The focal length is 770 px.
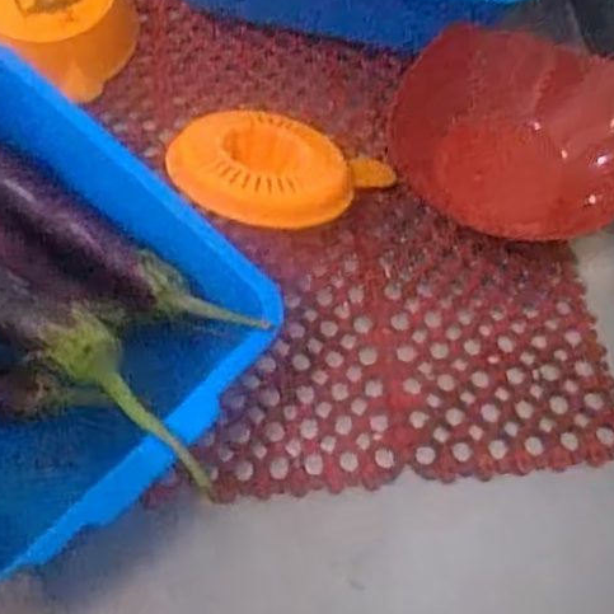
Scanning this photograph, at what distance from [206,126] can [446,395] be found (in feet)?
0.827

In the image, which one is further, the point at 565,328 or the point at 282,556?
the point at 565,328

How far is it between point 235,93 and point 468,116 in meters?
0.190

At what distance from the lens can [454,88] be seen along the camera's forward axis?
1.950 ft

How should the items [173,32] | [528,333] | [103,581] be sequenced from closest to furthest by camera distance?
[103,581] < [528,333] < [173,32]

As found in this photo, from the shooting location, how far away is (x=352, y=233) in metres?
0.579

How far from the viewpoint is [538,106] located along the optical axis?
577 millimetres

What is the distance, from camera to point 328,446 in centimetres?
51.6

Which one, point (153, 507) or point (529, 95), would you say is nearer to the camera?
point (153, 507)

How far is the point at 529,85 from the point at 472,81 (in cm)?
4.1

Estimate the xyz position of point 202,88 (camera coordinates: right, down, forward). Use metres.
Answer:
(-0.088, -0.186, 0.636)

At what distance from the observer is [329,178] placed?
55.2 cm

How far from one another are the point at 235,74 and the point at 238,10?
53 millimetres

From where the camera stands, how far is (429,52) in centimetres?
59.8

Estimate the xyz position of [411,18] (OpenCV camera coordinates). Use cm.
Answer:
(8.2, -22.9, 61.0)

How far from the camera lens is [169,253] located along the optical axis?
47.3cm

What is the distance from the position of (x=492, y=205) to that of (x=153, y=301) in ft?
0.886

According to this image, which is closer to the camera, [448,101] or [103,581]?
[103,581]

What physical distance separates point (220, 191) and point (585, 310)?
27.2cm

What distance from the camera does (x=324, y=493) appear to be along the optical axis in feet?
1.653

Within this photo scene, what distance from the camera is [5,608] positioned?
1.481ft

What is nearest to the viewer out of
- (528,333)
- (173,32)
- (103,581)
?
(103,581)

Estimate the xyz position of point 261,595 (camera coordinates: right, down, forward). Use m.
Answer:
(-0.029, 0.177, 0.480)
